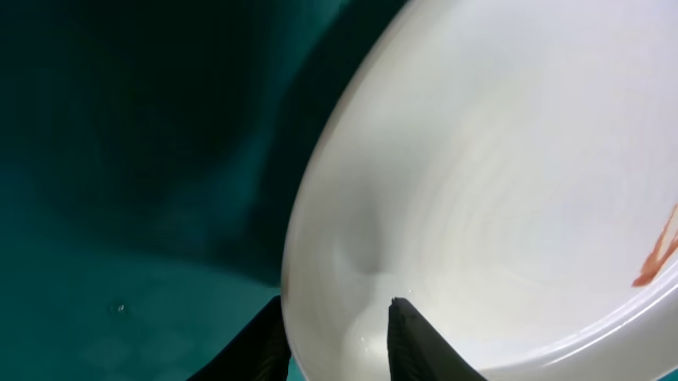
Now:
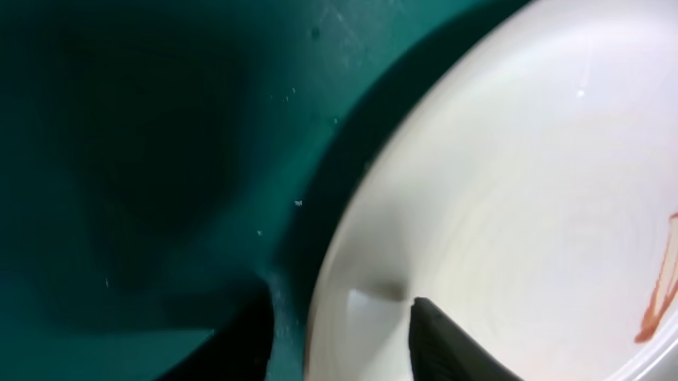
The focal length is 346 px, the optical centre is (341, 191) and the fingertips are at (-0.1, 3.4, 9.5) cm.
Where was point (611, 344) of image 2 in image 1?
[609, 288]
